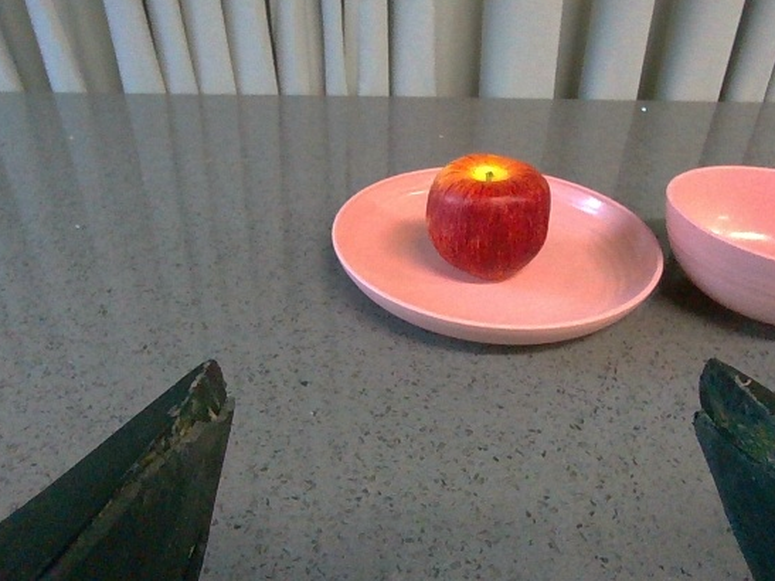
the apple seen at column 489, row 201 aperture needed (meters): 0.07
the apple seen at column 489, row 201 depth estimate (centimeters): 30
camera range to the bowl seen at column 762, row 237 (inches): 15
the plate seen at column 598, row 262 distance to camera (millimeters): 351
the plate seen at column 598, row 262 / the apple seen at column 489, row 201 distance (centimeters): 10
